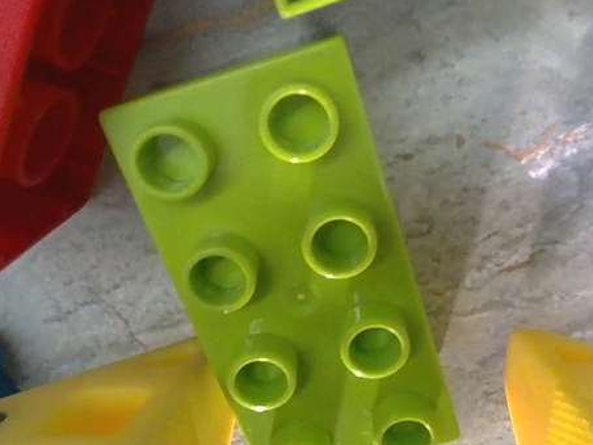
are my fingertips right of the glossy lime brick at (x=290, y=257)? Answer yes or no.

yes

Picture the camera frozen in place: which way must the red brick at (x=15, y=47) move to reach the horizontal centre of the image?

right

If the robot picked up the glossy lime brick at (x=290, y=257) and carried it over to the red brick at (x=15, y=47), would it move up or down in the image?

up

